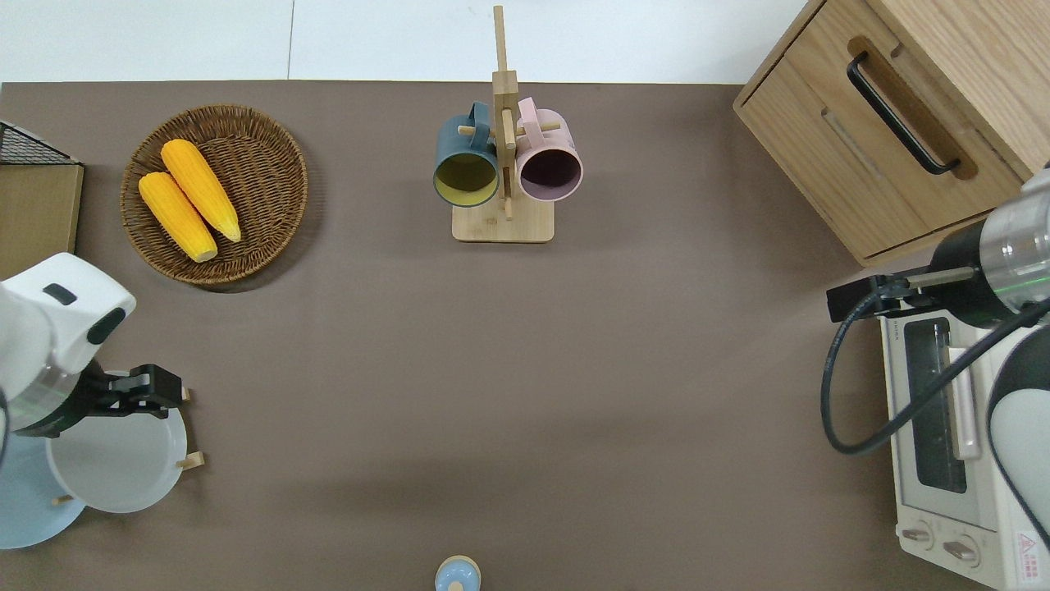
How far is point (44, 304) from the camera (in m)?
0.39
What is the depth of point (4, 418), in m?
0.32
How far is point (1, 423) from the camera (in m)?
0.32
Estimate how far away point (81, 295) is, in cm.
40.6
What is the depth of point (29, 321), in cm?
36.1
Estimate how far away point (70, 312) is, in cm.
39.6
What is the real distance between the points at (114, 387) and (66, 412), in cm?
5.4
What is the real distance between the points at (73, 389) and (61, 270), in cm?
8.8
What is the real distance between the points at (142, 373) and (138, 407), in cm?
4.8
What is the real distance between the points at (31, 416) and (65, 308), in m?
0.07
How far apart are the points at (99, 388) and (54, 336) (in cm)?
8.9
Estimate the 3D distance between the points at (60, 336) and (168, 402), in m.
0.14
